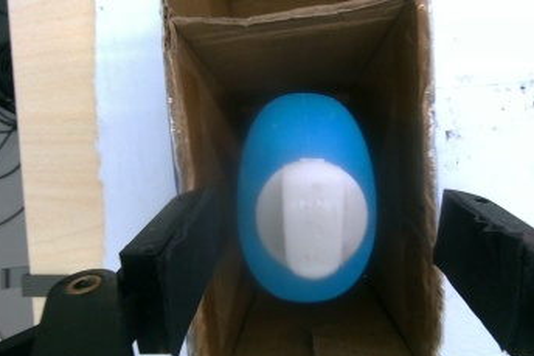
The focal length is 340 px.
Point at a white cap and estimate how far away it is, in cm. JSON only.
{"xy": [312, 218], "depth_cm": 9.0}
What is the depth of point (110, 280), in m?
0.064
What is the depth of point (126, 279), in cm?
6.6
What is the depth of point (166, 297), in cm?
6.7
